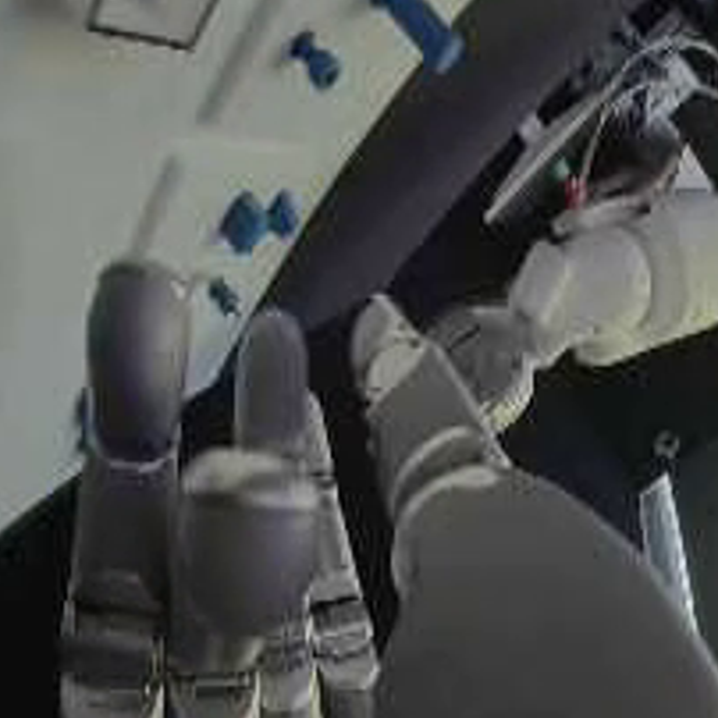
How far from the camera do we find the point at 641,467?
2410mm

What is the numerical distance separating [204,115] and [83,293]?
0.267ft

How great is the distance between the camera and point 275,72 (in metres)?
0.208

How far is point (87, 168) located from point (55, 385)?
10.7 cm

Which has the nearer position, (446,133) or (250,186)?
(250,186)

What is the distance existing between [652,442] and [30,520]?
2797 millimetres

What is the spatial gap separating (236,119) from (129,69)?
69mm

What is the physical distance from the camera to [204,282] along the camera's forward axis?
30.6 centimetres

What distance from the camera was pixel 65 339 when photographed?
8.30 inches

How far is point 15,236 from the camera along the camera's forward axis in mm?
148

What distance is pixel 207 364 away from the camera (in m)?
0.401

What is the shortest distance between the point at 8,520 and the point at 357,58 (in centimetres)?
29.9

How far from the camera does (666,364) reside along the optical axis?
7.297 feet

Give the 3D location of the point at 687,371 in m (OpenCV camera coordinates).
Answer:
(1.722, -0.039, 2.187)

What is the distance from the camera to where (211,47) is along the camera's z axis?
17.0cm

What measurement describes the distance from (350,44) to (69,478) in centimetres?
28.2

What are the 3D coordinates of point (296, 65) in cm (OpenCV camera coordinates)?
(-3.0, -11.0, 21.6)

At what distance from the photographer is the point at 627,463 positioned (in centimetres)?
244.1

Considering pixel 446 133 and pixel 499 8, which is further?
pixel 446 133

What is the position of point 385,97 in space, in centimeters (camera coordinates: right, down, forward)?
(1.5, -14.3, 31.8)
